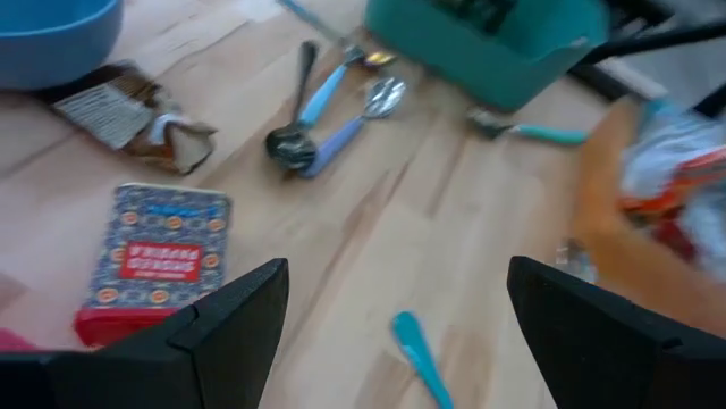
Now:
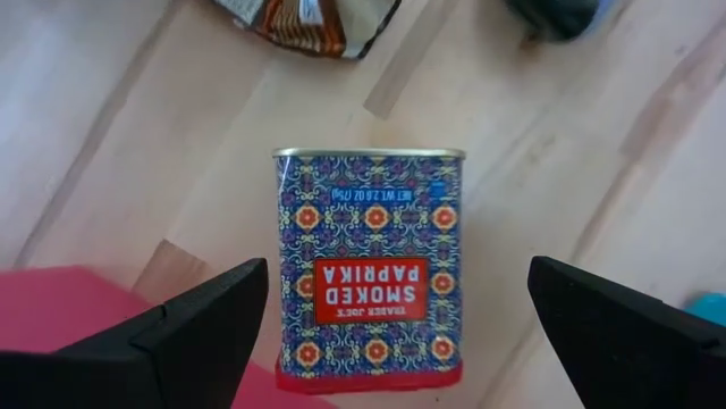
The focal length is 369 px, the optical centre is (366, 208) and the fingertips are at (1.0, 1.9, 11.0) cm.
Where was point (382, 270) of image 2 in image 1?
[173, 251]
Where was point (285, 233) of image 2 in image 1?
[112, 223]
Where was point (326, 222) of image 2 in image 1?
[141, 222]
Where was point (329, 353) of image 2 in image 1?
[124, 295]
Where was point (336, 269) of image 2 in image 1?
[142, 247]
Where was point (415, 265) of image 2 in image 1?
[196, 249]
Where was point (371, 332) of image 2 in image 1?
[158, 286]
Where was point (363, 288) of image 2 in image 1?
[158, 260]
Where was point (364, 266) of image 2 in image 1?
[161, 248]
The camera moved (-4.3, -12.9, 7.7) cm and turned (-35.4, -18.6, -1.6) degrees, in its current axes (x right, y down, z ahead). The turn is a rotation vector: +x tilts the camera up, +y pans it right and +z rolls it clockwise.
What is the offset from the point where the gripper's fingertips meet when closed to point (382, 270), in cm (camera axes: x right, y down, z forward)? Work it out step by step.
In image 1: (173, 251)
Lens distortion: small
Corrected for the turn = (173, 251) rotated by (35.4, 18.6, 1.6) degrees = (298, 8)
Disparity in y = 8 − 270 = -262 px
Pixels from centre = 8 − 208 = -200 px
Depth = (focal length × move down − pixels from centre × move ahead) / disparity = (369 × (-12.9) − (-200) × 7.7) / (-262) = (-4760.1 − (-1540)) / (-262) = -3220.1 / (-262) = 12.3 cm
Right of the camera = (x − centre x) × depth / focal length = (382 − 366) × 12.3 / 369 = 0.5 cm
Down from the camera = (y − centre y) × depth / focal length = (270 − 208) × 12.3 / 369 = 2.1 cm
From the fingertips = (right, down, depth) − fingertips = (0.5, 2.1, 12.3) − (1.0, 1.9, 11.0) = (-0.5, 0.2, 1.3) cm
Between the fingers? maybe
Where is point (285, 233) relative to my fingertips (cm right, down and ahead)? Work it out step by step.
In image 1: (112, 223)
Lens distortion: small
Corrected for the turn = (112, 223) rotated by (35.4, 18.6, 1.6) degrees = (238, -21)
Disparity in y = -21 − 233 = -254 px
Pixels from centre = -21 − 208 = -229 px
Depth = (focal length × move down − pixels from centre × move ahead) / disparity = (369 × (-12.9) − (-229) × 7.7) / (-254) = (-4760.1 − (-1763.3)) / (-254) = -2996.8 / (-254) = 11.8 cm
Right of the camera = (x − centre x) × depth / focal length = (285 − 366) × 11.8 / 369 = -2.6 cm
Down from the camera = (y − centre y) × depth / focal length = (233 − 208) × 11.8 / 369 = 0.8 cm
From the fingertips = (right, down, depth) − fingertips = (-2.6, 0.8, 11.8) − (1.0, 1.9, 11.0) = (-3.6, -1.1, 0.8) cm
Between the fingers? maybe
